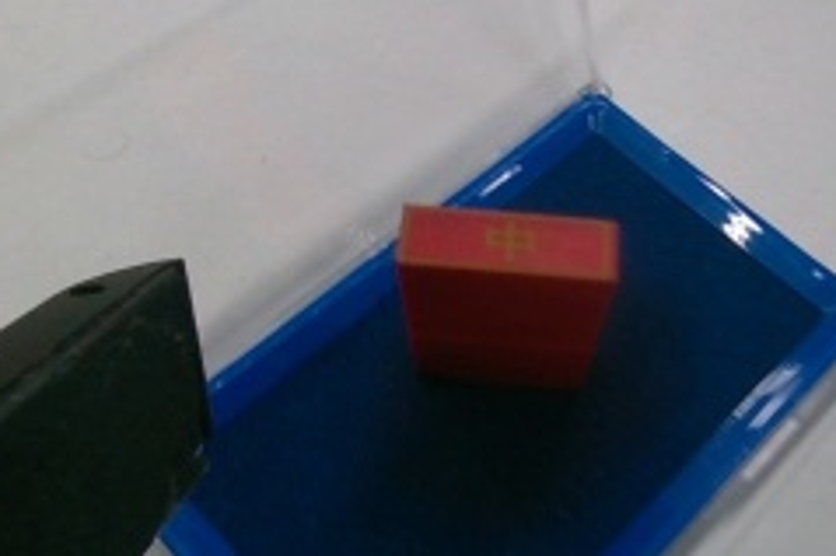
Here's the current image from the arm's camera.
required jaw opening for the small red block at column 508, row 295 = 0.032m.
